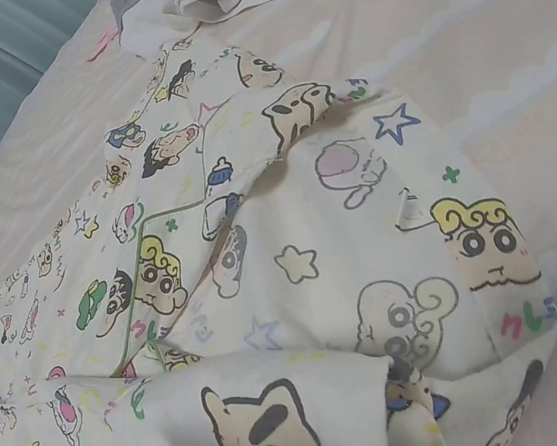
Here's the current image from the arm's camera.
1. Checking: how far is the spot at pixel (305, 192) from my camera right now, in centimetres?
17.5 centimetres
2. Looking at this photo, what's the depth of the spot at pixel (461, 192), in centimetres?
14.5 centimetres
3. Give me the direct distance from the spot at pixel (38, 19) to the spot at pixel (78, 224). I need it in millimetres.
1349 millimetres
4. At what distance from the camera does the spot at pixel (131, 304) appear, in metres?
0.199 metres
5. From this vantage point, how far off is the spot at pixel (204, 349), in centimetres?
17.1 centimetres
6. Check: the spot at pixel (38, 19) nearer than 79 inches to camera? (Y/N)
Y
